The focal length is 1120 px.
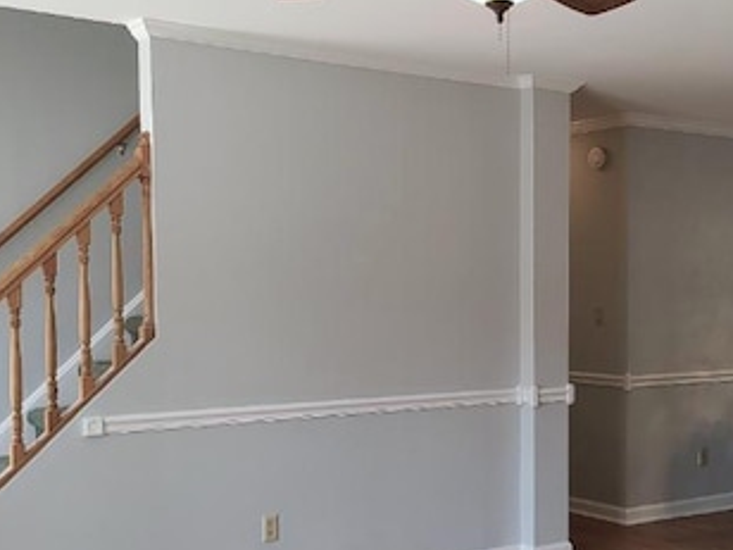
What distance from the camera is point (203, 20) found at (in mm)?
4380

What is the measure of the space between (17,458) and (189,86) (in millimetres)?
1549

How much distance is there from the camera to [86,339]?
14.1 feet

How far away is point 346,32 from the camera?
449 centimetres

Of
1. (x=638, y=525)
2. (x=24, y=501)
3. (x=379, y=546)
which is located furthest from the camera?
(x=638, y=525)

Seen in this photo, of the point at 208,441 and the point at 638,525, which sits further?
the point at 638,525

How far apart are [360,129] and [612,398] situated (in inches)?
98.9

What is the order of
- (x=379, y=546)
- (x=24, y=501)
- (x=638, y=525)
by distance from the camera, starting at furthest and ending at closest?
(x=638, y=525), (x=379, y=546), (x=24, y=501)

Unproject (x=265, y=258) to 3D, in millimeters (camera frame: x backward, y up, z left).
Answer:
(-4713, 63, 408)

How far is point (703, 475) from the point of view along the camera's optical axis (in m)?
6.73

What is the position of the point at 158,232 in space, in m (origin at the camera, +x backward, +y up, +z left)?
(-4.47, 0.16, 0.79)

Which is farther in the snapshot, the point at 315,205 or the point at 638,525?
the point at 638,525

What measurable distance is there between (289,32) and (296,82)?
1.08 ft

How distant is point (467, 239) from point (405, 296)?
1.45 ft

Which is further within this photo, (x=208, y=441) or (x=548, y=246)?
(x=548, y=246)

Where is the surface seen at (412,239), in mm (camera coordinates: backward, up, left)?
(-5114, 158, -213)

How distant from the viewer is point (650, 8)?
13.0ft

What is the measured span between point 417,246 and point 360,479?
1080 mm

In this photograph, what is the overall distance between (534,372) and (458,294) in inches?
22.2

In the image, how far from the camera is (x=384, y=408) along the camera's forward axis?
5.02 m

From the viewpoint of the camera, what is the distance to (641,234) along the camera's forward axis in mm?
6487

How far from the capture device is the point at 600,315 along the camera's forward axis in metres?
6.64

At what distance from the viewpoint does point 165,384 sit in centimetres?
449
